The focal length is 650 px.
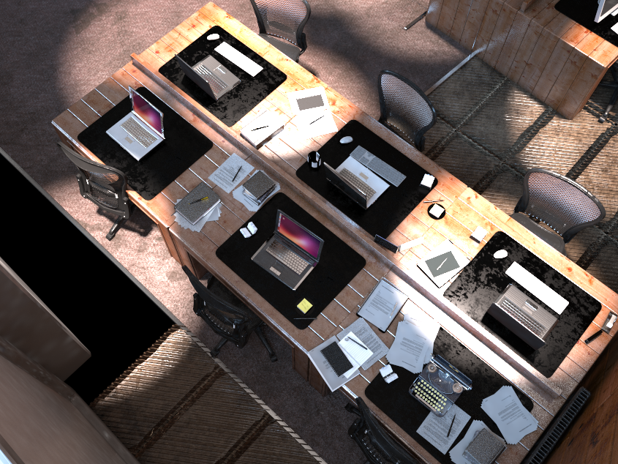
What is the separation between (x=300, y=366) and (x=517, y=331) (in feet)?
4.96

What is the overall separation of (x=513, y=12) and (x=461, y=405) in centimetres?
344

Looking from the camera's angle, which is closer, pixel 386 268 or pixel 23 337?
pixel 23 337

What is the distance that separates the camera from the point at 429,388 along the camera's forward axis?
4.14 meters

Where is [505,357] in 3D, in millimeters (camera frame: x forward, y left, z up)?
(4223, -1261, -807)

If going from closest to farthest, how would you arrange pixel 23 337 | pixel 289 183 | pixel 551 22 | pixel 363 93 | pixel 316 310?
pixel 23 337 → pixel 316 310 → pixel 289 183 → pixel 551 22 → pixel 363 93

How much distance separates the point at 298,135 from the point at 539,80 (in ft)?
8.06

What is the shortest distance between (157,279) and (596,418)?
3294mm

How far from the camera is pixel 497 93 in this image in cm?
612

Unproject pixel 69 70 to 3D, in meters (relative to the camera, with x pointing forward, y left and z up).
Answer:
(6.16, 2.31, 1.55)

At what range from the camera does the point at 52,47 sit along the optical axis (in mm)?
6282

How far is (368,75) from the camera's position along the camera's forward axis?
6.18 metres

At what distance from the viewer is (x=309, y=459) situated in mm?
4652

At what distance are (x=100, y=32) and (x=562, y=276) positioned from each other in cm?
482

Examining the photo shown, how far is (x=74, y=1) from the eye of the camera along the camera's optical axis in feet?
21.5

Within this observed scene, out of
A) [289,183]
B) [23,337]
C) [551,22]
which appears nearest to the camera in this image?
[23,337]

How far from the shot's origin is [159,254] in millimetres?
5329

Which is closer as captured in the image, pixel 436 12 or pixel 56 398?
pixel 56 398

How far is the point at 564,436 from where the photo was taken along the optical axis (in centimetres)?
403

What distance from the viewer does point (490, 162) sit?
19.0 ft

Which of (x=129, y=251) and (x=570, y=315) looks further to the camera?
(x=129, y=251)

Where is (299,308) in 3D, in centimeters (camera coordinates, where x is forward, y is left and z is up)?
(435, 6, -51)

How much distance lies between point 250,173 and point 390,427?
6.72 feet
